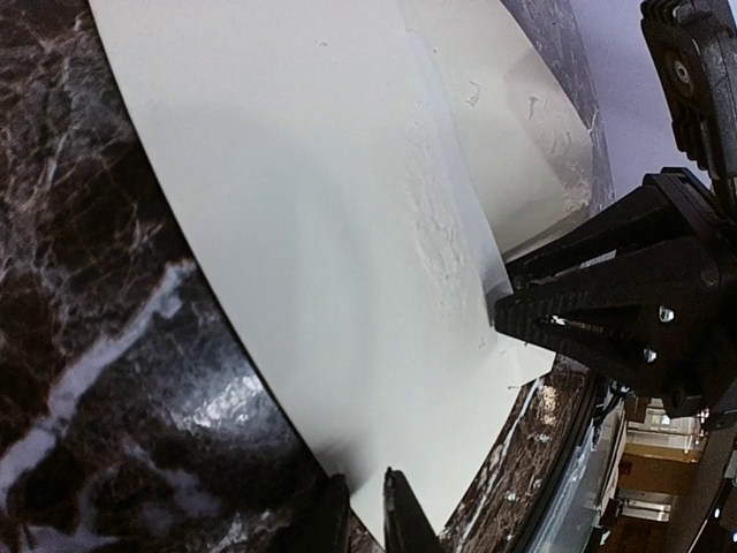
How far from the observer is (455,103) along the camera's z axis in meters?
0.134

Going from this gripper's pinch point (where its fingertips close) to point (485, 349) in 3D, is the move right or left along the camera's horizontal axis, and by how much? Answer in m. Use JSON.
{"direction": "right", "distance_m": 0.048}

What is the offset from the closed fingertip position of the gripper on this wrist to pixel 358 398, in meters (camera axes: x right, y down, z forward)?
(-0.002, -0.023, 0.007)

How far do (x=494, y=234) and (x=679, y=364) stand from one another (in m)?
0.094

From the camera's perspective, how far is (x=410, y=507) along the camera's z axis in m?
0.072

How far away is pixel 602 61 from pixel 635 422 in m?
5.214

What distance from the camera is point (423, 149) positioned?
0.118 metres

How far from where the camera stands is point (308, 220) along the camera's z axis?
86 mm

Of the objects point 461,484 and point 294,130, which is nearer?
point 294,130

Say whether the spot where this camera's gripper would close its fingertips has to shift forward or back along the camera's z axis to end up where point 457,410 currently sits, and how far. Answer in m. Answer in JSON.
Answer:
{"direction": "forward", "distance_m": 0.043}

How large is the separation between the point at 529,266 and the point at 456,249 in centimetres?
3.3

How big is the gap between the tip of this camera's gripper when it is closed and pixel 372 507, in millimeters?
18

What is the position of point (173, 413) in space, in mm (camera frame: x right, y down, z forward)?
(-34, 25, 65)

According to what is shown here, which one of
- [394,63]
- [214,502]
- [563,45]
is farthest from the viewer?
[563,45]

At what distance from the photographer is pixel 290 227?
83mm

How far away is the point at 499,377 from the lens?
0.162m

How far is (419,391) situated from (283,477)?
5.2cm

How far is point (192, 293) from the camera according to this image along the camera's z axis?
0.068m

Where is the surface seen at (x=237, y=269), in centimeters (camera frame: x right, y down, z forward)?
(-2.3, -0.2, 7.4)

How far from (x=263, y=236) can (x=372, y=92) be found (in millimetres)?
54

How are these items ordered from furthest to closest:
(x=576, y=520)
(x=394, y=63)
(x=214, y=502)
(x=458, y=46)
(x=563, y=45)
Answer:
(x=576, y=520), (x=563, y=45), (x=458, y=46), (x=394, y=63), (x=214, y=502)

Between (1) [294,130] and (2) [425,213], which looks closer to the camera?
(1) [294,130]

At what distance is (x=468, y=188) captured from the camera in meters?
0.138

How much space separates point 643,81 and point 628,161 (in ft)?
0.432

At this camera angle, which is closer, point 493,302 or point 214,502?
point 214,502

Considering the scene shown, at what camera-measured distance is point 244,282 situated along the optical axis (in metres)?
0.075

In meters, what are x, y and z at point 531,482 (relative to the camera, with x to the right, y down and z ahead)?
(0.113, 0.133, 0.218)
